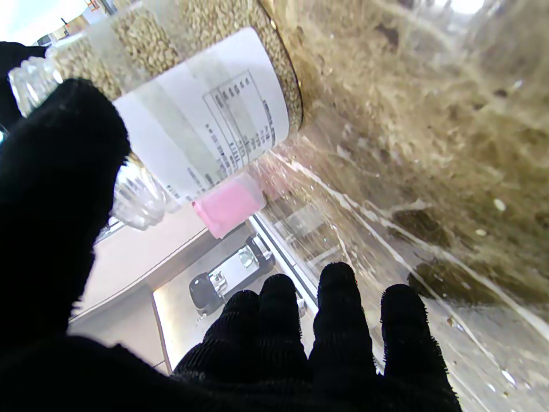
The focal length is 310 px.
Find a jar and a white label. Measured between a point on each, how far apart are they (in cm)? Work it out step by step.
Jar: at (185, 60), depth ≈ 10.9 cm
White label: at (205, 116), depth ≈ 11.5 cm
Gap across the image ≈ 1.8 cm
Depth gap = 11.5 − 10.9 = 0.6 cm
Total distance = √(gap across the image² + depth gap²) = √(1.8² + 0.6²) = 1.9 cm
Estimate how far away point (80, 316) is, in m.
0.846
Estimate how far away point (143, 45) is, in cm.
10.7
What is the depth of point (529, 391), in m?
0.118
